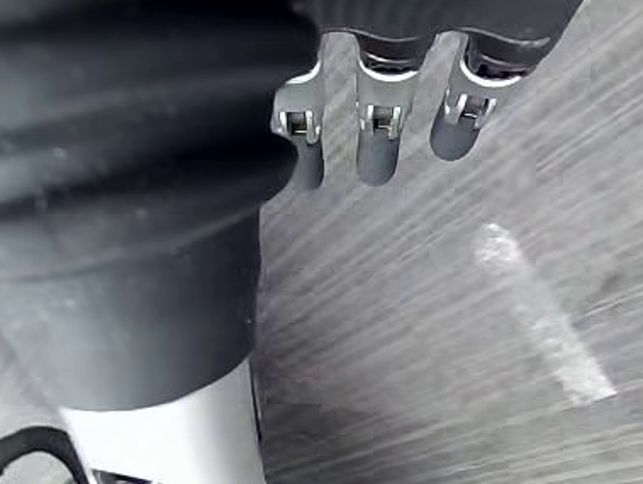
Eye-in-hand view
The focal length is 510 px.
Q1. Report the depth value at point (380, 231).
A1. 71.7 cm

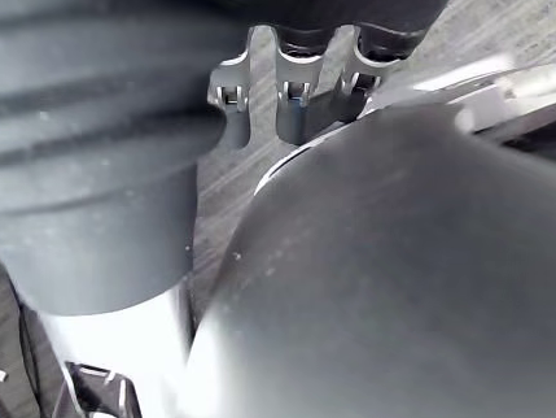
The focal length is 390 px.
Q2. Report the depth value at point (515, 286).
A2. 4.9 cm

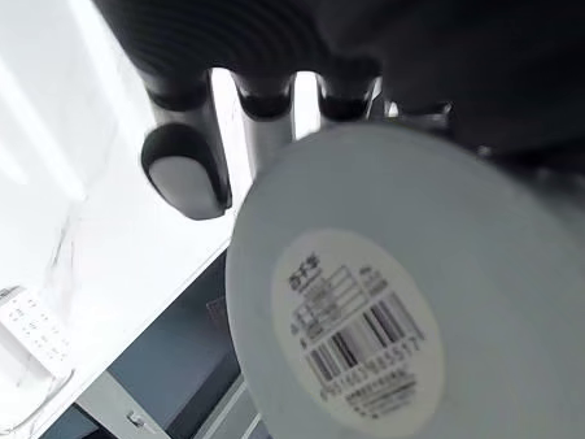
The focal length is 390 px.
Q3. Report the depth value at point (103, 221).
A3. 69.6 cm

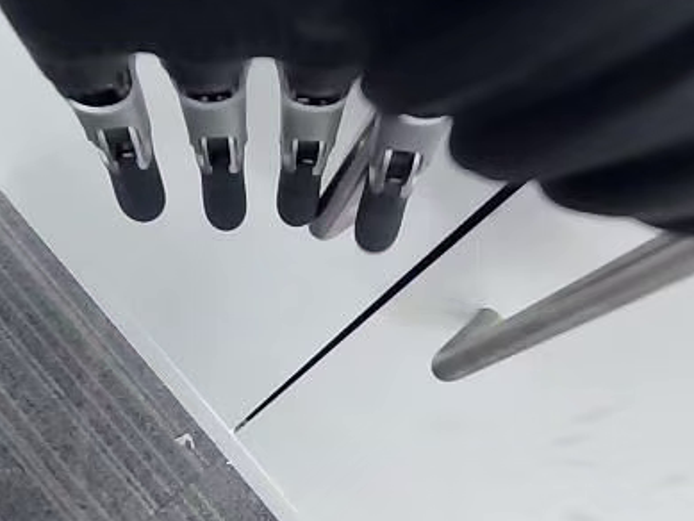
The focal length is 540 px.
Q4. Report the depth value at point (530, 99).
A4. 6.8 cm

